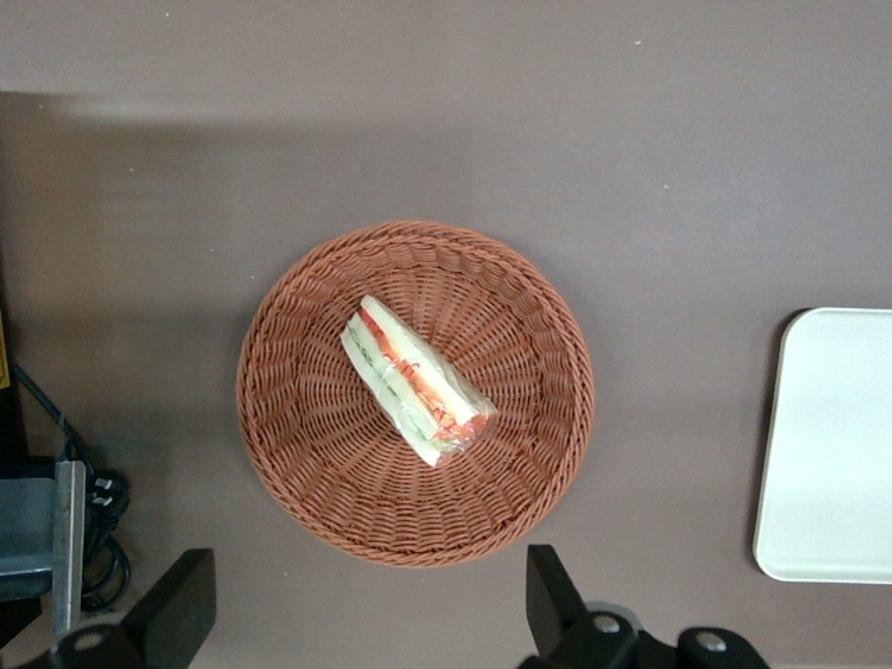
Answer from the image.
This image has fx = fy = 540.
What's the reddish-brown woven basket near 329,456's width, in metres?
0.291 metres
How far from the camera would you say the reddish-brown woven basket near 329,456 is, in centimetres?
49.2 centimetres
